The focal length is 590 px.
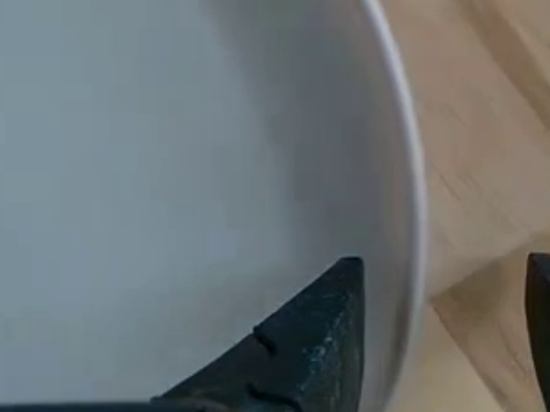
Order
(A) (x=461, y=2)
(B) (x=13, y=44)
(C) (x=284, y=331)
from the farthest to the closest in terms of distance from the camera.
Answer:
(B) (x=13, y=44), (A) (x=461, y=2), (C) (x=284, y=331)

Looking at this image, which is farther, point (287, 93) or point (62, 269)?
point (62, 269)

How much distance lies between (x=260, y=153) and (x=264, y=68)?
1.7cm

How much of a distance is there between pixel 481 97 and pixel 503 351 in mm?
53

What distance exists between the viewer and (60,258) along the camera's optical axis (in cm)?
14.6

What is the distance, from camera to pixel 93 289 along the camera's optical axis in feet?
0.477

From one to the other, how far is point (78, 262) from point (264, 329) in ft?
0.260

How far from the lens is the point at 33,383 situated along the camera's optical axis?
159mm

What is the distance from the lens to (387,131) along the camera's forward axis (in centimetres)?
11.1

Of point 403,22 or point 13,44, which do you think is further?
point 13,44

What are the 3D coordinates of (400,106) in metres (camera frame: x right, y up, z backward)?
(0.024, 0.019, -0.109)

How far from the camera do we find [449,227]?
11.4 cm

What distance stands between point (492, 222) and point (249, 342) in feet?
0.194

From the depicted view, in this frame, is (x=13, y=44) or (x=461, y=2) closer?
(x=461, y=2)

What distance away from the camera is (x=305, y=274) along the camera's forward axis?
12.4cm

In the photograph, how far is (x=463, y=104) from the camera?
107mm

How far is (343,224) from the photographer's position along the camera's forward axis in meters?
0.118

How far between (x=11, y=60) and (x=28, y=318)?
0.060 meters

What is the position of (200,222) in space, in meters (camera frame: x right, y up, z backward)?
(-0.015, -0.003, -0.131)

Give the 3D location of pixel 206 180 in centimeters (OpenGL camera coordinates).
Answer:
(-1.4, 0.5, -12.8)

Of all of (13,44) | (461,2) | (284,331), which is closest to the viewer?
(284,331)

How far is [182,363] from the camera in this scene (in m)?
0.142

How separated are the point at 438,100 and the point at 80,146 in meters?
0.077
